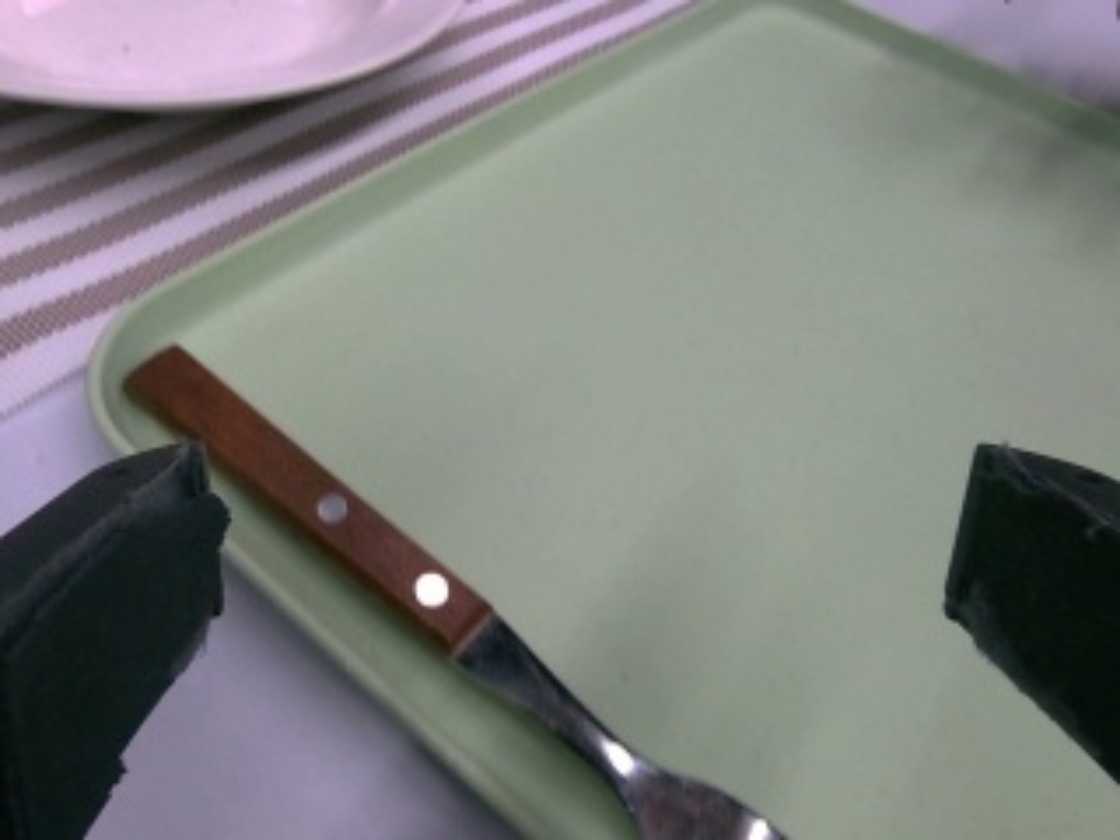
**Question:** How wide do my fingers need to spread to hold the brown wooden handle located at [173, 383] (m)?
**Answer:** 0.013 m

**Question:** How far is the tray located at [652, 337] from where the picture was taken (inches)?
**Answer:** 8.6 in

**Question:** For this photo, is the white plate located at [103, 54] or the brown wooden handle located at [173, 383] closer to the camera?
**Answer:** The brown wooden handle

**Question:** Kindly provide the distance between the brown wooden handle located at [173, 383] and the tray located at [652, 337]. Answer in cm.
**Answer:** 12.7 cm

